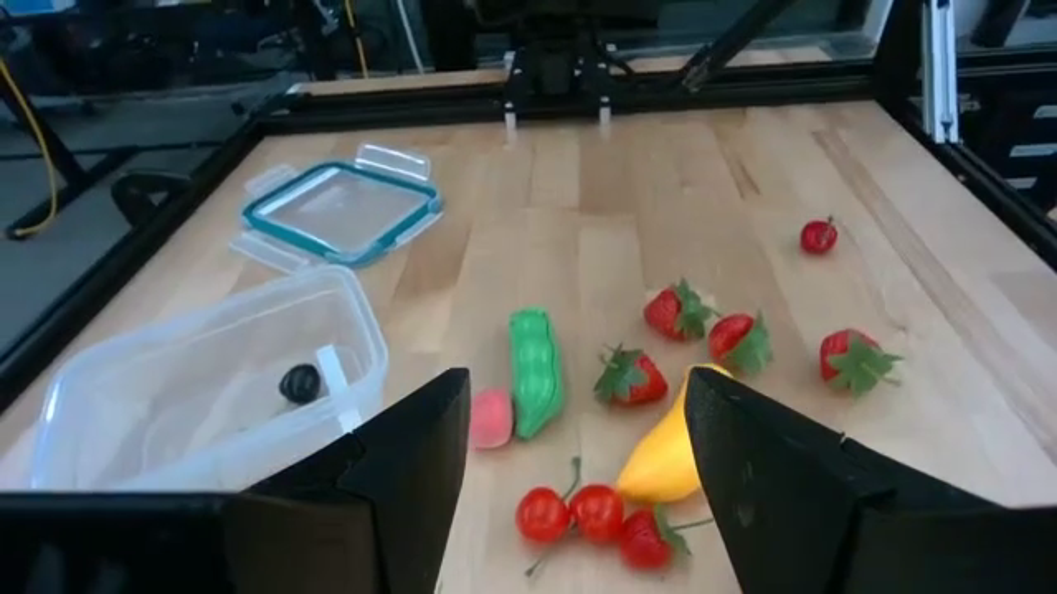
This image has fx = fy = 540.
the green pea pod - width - 2.7 cm.
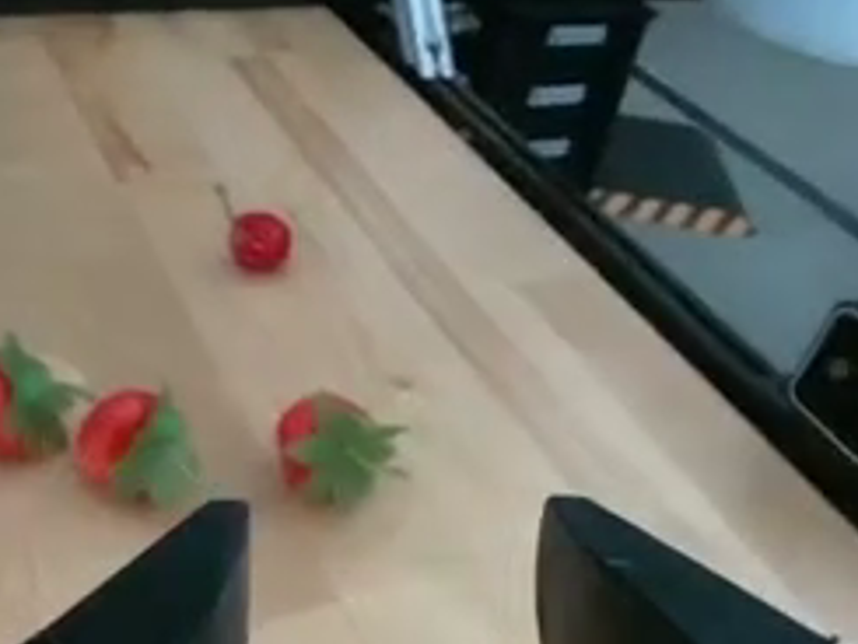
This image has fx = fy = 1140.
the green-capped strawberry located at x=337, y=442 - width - 3.4 cm.
